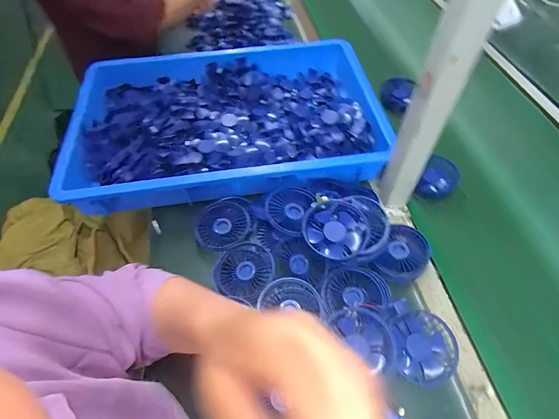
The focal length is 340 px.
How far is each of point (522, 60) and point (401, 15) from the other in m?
0.754

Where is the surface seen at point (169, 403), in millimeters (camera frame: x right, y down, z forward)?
(-112, 197, 342)

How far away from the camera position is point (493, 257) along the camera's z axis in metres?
0.640

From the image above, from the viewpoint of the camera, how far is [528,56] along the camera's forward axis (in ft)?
2.581

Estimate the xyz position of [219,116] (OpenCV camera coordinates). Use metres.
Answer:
(-0.119, -0.184, 0.666)

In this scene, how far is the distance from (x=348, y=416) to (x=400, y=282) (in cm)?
34.6

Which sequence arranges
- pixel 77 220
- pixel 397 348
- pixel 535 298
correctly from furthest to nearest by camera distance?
pixel 77 220 → pixel 535 298 → pixel 397 348

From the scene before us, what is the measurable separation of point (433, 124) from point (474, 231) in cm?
32.3

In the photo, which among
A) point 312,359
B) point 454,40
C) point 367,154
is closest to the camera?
point 312,359

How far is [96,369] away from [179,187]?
0.290 m

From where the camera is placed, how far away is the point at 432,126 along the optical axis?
0.432m

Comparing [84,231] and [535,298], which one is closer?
[535,298]

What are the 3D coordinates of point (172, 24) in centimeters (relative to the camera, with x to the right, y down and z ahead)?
(-25.7, -44.2, 80.4)

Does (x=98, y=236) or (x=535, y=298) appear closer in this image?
(x=535, y=298)

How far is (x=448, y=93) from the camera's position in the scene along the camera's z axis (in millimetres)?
393

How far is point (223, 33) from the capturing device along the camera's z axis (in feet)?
2.996

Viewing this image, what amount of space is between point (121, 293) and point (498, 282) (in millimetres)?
646

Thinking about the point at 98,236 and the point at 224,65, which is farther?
the point at 98,236

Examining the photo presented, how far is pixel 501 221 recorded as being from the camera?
2.060 ft

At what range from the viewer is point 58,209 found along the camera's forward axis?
2.640 ft

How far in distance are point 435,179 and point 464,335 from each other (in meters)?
0.260

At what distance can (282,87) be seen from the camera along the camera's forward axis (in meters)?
0.732

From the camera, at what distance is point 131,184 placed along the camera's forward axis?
0.524m
